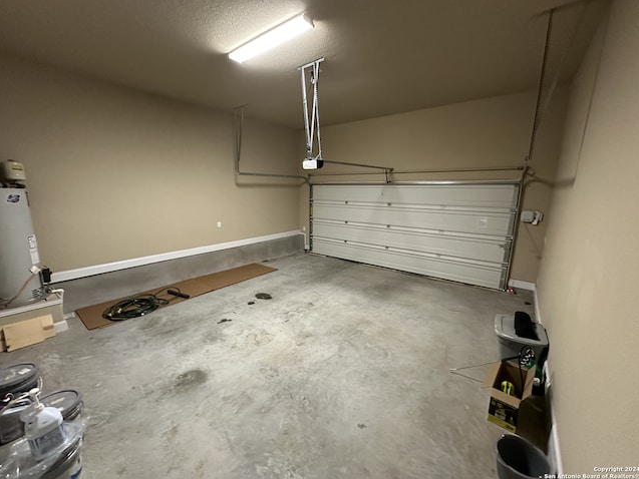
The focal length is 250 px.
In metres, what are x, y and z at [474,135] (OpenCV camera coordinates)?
(2.57, -1.72, 4.20)

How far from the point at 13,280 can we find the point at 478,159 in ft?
20.8

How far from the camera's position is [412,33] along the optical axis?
233 centimetres

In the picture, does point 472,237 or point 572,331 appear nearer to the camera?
point 572,331

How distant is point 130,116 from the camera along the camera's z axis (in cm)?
372

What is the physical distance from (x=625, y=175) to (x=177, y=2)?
3.03 meters

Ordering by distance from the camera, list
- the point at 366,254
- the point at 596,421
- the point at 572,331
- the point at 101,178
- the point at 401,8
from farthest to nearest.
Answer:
the point at 366,254 → the point at 101,178 → the point at 401,8 → the point at 572,331 → the point at 596,421

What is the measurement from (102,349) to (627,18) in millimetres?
4744

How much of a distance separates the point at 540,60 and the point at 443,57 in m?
1.07

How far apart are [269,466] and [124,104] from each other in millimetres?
4633

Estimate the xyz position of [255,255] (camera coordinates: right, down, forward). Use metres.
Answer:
(-1.45, 0.35, 5.73)

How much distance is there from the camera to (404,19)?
2145 mm

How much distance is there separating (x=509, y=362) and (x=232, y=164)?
5.13 m

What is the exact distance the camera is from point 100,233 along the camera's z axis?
3.60 m

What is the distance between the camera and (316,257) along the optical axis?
6.37 meters

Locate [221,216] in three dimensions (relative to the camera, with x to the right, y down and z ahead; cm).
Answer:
(-195, -45, 507)

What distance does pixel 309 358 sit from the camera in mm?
2451

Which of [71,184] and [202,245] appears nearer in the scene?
[71,184]

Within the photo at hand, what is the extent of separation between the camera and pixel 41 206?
3.12m

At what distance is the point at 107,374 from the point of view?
7.28ft

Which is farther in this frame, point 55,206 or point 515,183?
point 515,183

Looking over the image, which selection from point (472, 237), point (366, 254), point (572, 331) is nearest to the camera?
point (572, 331)

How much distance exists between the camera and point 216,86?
11.9 feet
